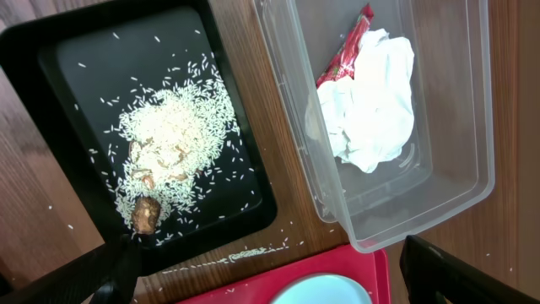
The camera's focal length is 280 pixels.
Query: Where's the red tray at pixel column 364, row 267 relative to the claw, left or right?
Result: right
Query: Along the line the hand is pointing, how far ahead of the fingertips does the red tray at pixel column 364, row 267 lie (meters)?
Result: about 0.23 meters
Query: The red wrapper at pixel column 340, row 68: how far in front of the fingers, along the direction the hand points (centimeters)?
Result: about 25 centimeters
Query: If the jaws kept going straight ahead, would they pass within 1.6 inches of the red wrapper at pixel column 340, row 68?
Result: no
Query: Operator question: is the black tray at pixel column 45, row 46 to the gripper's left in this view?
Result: yes
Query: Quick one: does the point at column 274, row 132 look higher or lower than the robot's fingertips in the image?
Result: higher
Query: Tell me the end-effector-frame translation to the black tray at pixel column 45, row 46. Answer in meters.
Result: left 0.22 meters, up 0.05 meters, forward 0.21 meters
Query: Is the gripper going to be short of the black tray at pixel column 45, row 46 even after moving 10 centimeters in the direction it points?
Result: yes
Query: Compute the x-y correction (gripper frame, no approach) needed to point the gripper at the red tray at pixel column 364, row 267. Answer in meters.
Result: right 0.15 meters, down 0.28 meters
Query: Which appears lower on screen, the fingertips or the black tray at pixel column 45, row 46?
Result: the fingertips
